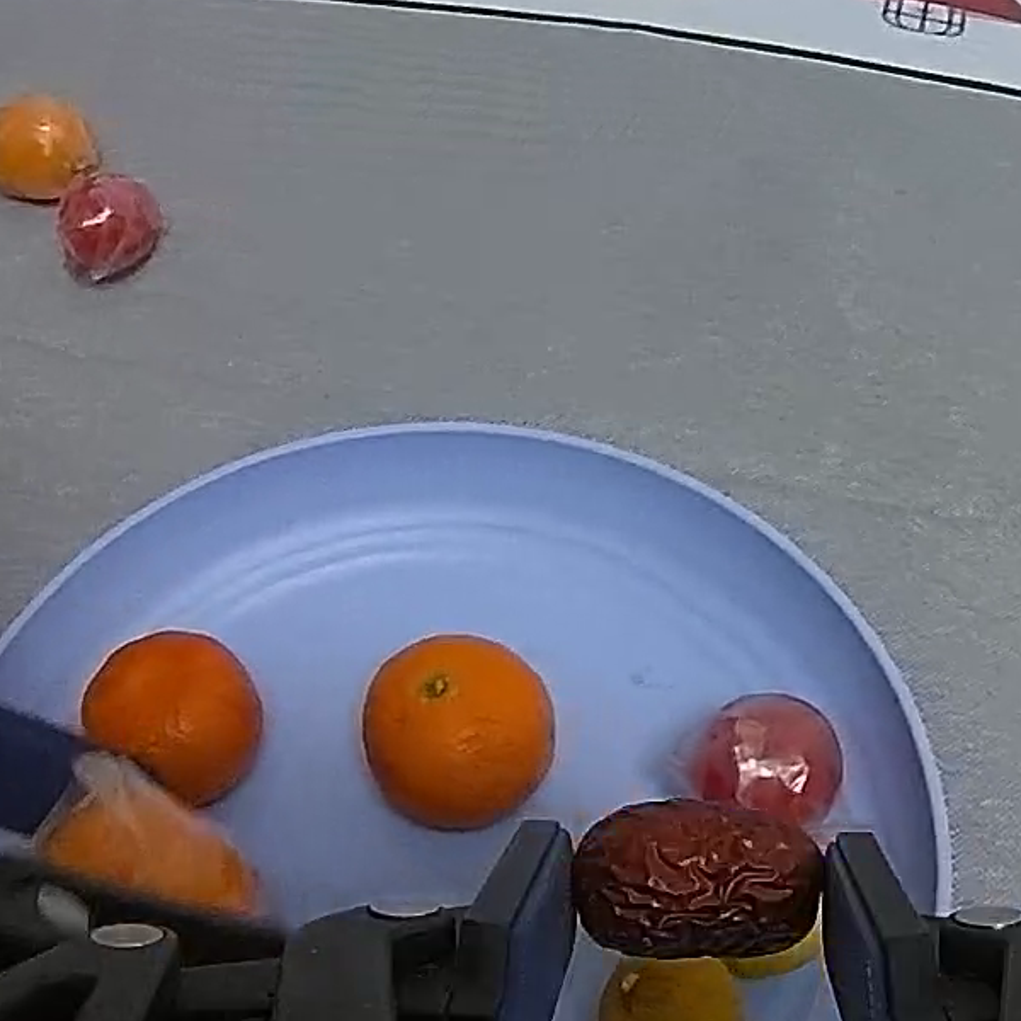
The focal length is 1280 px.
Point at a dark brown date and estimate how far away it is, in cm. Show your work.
Position in the image: (669, 875)
Endpoints: (698, 800), (698, 957)
Apparent span = 957 − 800 = 157 px
Real span ≈ 1.8 cm
Distance = focal length × real span ÷ apparent span = 1280 × 1.8 ÷ 157 = 14.7 cm
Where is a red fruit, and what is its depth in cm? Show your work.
Position in the image: (773, 752)
Endpoints: (702, 734), (842, 774)
Apparent span = √((842 − 702)² + (774 − 734)²) = 146 px
Real span ≈ 2.8 cm
Distance = focal length × real span ÷ apparent span = 1280 × 2.8 ÷ 146 = 24.5 cm
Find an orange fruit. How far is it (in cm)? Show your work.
Position in the image: (451, 713)
Endpoints: (458, 635), (458, 829)
Apparent span = 829 − 635 = 194 px
Real span ≈ 3.7 cm
Distance = focal length × real span ÷ apparent span = 1280 × 3.7 ÷ 194 = 24.4 cm
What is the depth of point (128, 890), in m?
0.15
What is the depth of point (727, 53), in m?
0.44
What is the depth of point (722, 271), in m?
0.36
